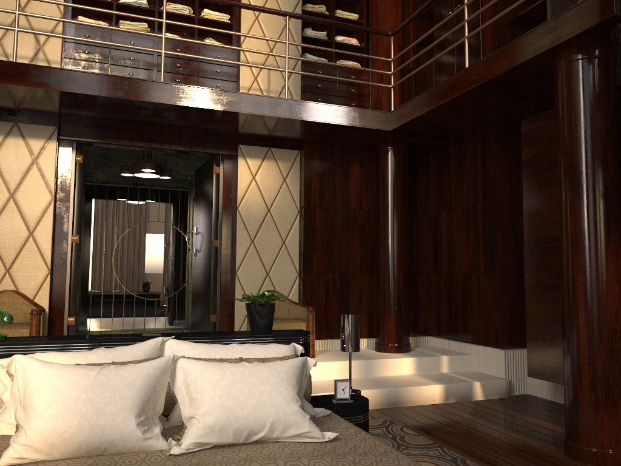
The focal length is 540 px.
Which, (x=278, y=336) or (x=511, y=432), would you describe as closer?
(x=278, y=336)

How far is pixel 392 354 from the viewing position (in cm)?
474

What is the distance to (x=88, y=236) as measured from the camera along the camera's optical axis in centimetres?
617

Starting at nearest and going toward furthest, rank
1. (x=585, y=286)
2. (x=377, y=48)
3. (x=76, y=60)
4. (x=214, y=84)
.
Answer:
(x=585, y=286) → (x=76, y=60) → (x=214, y=84) → (x=377, y=48)

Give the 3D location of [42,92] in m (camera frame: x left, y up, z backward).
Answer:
(1.86, 0.98, -3.74)

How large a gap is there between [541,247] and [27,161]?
3905 millimetres

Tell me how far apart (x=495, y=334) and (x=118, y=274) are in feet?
13.7

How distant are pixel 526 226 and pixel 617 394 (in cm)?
132

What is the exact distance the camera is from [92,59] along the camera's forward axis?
4.56 meters

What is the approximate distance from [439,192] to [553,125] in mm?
1804

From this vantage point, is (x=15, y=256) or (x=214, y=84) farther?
(x=214, y=84)

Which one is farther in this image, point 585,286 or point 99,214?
point 99,214

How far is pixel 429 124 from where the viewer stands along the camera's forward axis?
174 inches

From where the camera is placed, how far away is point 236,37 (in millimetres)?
5081

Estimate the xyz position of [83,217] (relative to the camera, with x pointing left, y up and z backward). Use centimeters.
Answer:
(260, 18, -616)

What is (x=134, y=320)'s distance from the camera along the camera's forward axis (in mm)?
6275

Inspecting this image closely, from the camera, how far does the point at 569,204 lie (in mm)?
2918

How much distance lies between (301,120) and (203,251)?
168cm

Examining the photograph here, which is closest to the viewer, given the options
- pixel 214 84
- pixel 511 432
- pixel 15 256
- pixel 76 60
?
pixel 511 432

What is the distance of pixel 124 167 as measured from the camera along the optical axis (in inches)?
213

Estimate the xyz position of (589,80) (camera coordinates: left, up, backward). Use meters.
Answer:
(-1.50, 0.82, -2.89)

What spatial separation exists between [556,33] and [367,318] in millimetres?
3006

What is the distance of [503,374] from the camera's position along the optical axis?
173 inches
